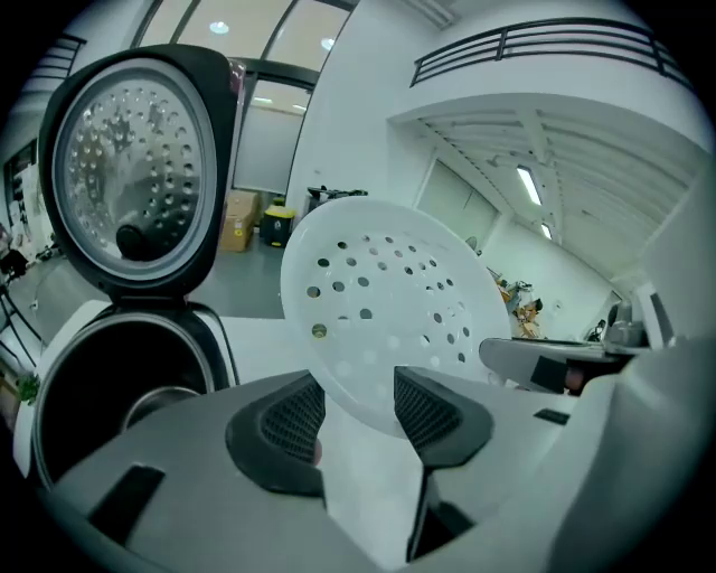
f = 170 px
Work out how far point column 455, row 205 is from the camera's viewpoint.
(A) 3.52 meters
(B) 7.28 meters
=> (A) 3.52 meters
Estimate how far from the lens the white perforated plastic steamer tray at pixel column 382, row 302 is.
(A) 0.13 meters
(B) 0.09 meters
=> (A) 0.13 meters
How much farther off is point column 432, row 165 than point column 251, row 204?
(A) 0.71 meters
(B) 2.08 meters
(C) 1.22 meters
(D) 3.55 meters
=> (A) 0.71 meters
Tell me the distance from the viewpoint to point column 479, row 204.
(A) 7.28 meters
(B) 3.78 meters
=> (B) 3.78 meters
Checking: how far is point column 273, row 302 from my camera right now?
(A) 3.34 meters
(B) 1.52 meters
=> (B) 1.52 meters
